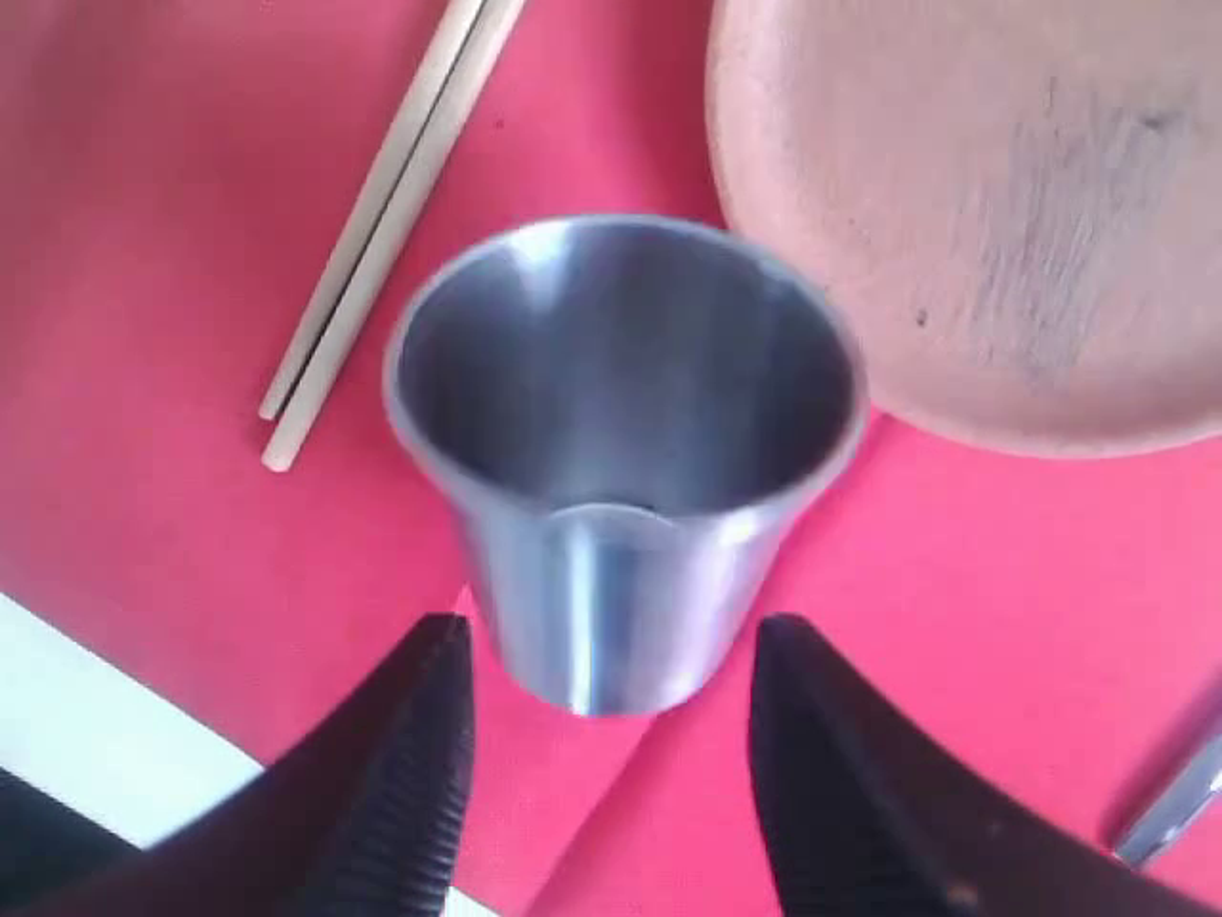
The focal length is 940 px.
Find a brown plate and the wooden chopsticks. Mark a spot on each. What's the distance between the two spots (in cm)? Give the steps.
Brown plate: pixel (993, 213), depth ≈ 19.7 cm
Wooden chopsticks: pixel (384, 230), depth ≈ 21.7 cm
Gap in the image plane ≈ 13.1 cm
Depth gap = 21.7 − 19.7 = 2.0 cm
Distance = √(gap in the image plane² + depth gap²) = √(13.1² + 2.0²) = 13.3 cm
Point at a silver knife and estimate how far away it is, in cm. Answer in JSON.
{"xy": [1169, 812], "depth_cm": 22.7}
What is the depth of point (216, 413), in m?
0.234
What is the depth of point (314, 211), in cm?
22.0
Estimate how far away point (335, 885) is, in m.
0.064
